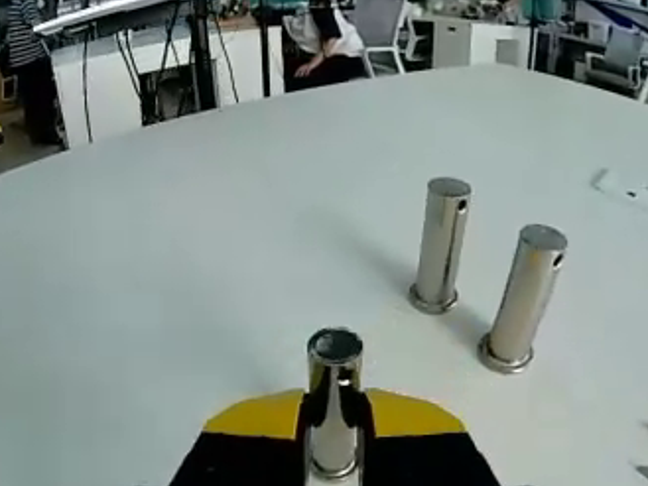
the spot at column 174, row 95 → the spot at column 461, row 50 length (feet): 7.1
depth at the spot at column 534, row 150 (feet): 1.3
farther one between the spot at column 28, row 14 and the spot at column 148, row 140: spot at column 28, row 14
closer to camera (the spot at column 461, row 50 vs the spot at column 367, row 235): spot at column 367, row 235
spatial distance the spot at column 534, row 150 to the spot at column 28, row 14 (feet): 11.2
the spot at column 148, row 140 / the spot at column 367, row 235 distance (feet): 1.0
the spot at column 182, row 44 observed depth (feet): 5.6
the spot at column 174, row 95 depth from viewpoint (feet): 7.6
